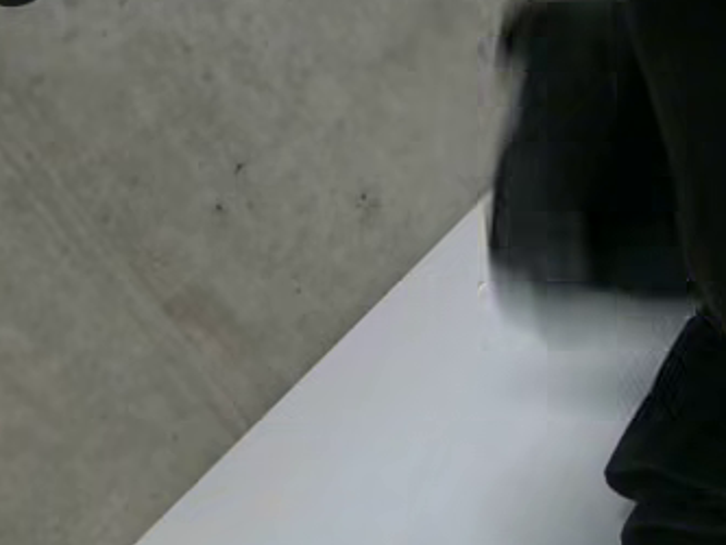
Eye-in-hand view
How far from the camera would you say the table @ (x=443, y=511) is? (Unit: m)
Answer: approximately 0.412 m
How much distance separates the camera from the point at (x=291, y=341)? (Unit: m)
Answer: approximately 0.715 m
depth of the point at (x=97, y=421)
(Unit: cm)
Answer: approximately 63.1 cm
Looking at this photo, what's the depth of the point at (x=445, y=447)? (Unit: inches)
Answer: approximately 18.1 in
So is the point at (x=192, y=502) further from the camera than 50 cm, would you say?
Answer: yep
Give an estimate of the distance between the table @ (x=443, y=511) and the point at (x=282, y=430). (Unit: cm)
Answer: approximately 24.7 cm
